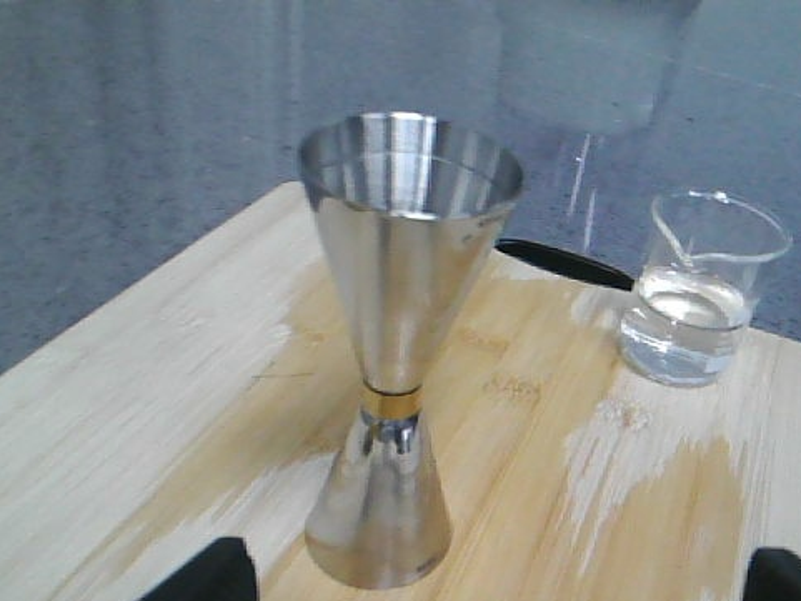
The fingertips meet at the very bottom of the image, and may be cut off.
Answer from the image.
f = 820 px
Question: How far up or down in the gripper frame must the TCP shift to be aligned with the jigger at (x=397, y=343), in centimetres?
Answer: Up by 1.4 centimeters

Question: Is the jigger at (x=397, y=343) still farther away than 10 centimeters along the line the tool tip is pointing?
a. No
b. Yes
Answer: a. No

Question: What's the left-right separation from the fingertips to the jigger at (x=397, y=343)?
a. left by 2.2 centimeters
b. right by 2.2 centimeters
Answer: a. left by 2.2 centimeters

